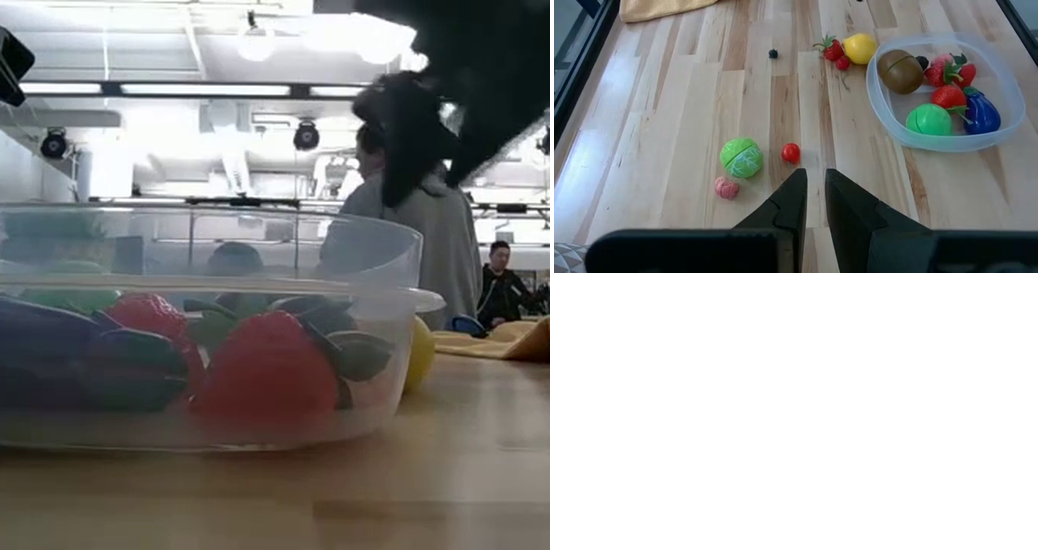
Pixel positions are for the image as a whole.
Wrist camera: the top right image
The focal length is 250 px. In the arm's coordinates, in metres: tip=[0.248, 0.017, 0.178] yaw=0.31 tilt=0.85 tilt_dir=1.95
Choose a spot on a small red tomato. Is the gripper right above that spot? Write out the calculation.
Small red tomato: at (790, 152)
Where the gripper would land: (821, 236)
Offset right in the image ~ -0.033 m
Offset up in the image ~ 0.094 m
Image right, in the arm's axes = (cos(yaw), sin(yaw)) = (cos(0.31), sin(0.31)) = (0.952, 0.305)
Image up, in the arm's axes = (-sin(yaw), cos(yaw)) = (-0.305, 0.952)
Move = offset right * image right + offset up * image up = -0.033 * (0.952, 0.305) + 0.094 * (-0.305, 0.952) = (-0.060, 0.079) m
Target = tip + move = (0.248, 0.017) + (-0.060, 0.079) = (0.188, 0.096) m
Distance to move = sqrt((-0.060)**2 + 0.079**2) = 0.099 m
Lined up (within 0.02 m)? 0.099 >= 0.02, so no
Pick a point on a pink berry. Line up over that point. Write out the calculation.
Pink berry: at (726, 188)
Where the gripper would land: (821, 236)
Offset right in the image ~ -0.108 m
Offset up in the image ~ 0.052 m
Image right, in the arm's axes = (cos(yaw), sin(yaw)) = (cos(0.31), sin(0.31)) = (0.952, 0.305)
Image up, in the arm's axes = (-sin(yaw), cos(yaw)) = (-0.305, 0.952)
Move = offset right * image right + offset up * image up = -0.108 * (0.952, 0.305) + 0.052 * (-0.305, 0.952) = (-0.119, 0.017) m
Target = tip + move = (0.248, 0.017) + (-0.119, 0.017) = (0.129, 0.034) m
Distance to move = sqrt((-0.119)**2 + 0.017**2) = 0.120 m
Lined up already (within 0.02 m)? 0.120 >= 0.02, so no
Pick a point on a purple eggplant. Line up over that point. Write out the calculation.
Purple eggplant: at (982, 110)
Where the gripper would land: (821, 236)
Offset right in the image ~ 0.200 m
Offset up in the image ~ 0.135 m
Image right, in the arm's axes = (cos(yaw), sin(yaw)) = (cos(0.31), sin(0.31)) = (0.952, 0.305)
Image up, in the arm's axes = (-sin(yaw), cos(yaw)) = (-0.305, 0.952)
Move = offset right * image right + offset up * image up = 0.200 * (0.952, 0.305) + 0.135 * (-0.305, 0.952) = (0.149, 0.190) m
Target = tip + move = (0.248, 0.017) + (0.149, 0.190) = (0.397, 0.207) m
Distance to move = sqrt(0.149**2 + 0.190**2) = 0.241 m
Lined up already (within 0.02 m)? 0.241 >= 0.02, so no
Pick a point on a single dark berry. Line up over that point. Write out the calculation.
Single dark berry: at (772, 54)
Where the gripper would land: (821, 236)
Offset right in the image ~ -0.065 m
Offset up in the image ~ 0.272 m
Image right, in the arm's axes = (cos(yaw), sin(yaw)) = (cos(0.31), sin(0.31)) = (0.952, 0.305)
Image up, in the arm's axes = (-sin(yaw), cos(yaw)) = (-0.305, 0.952)
Move = offset right * image right + offset up * image up = -0.065 * (0.952, 0.305) + 0.272 * (-0.305, 0.952) = (-0.145, 0.239) m
Target = tip + move = (0.248, 0.017) + (-0.145, 0.239) = (0.103, 0.256) m
Distance to move = sqrt((-0.145)**2 + 0.239**2) = 0.280 m
Lined up already (within 0.02 m)? 0.280 >= 0.02, so no
